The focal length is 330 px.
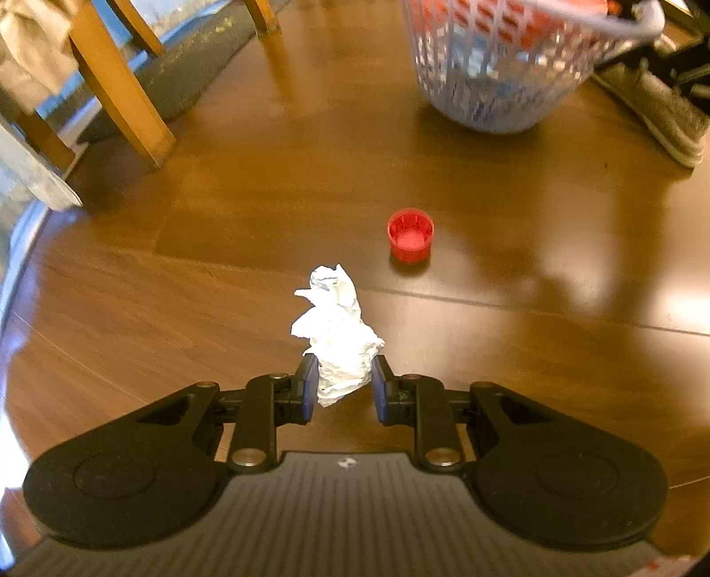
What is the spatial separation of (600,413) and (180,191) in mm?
468

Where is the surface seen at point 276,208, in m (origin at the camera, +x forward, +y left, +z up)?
(0.306, 0.067, 0.071)

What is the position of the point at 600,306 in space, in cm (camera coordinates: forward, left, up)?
(21.1, -20.2, -1.9)

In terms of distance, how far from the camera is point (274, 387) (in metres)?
0.097

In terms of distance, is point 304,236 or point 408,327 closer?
point 408,327

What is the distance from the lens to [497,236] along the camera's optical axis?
0.831ft

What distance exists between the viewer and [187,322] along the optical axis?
274 mm

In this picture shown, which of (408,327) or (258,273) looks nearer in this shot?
(408,327)

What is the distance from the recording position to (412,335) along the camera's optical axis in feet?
0.768

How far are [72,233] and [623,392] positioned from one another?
0.691 metres

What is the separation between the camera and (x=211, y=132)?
15.37 inches

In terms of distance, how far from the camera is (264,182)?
325 mm

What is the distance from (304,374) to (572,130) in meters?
0.384

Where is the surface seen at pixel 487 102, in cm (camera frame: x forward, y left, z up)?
(24.5, -12.3, 16.0)

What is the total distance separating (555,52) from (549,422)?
226 mm

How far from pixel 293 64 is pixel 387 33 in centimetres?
16.7

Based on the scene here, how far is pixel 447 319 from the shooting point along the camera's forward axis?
9.23 inches

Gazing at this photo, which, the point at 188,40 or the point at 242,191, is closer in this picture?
the point at 242,191

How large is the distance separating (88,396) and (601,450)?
0.407 metres

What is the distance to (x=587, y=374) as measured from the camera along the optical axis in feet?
0.636

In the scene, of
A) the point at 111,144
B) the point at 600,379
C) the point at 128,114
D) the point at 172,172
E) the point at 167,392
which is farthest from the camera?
the point at 111,144

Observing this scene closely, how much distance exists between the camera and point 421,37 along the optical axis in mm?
220

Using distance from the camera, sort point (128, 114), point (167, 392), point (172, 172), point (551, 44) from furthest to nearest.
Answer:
point (172, 172)
point (128, 114)
point (167, 392)
point (551, 44)
